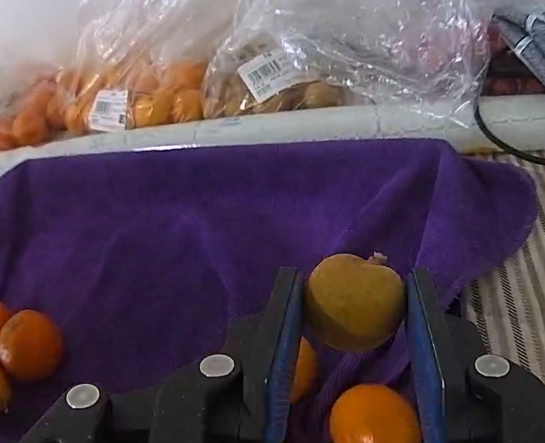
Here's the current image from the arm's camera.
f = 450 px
Prompt: In this picture, how far from the camera is the yellow-brown rounded fruit near <357, 301>?
Response: Around 11.1 centimeters.

Prompt: Is it the case that the surface at <447, 148> lies farther from the camera than the surface at <270, 87>?
Response: No.

Prompt: Find the real distance, not the image one, between the yellow-brown rounded fruit near <357, 301> and the surface at <447, 148>.
Response: Around 13.7 centimeters.

